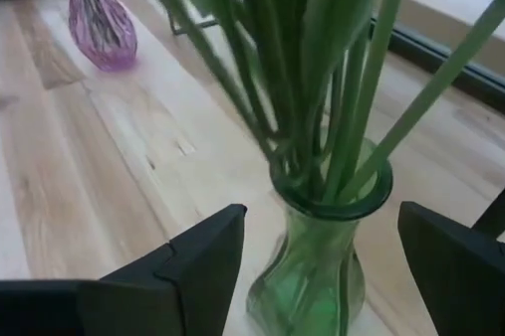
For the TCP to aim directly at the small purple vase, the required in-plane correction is 19.9 cm left and 6.6 cm up.
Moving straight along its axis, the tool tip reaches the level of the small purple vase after 24.5 cm.
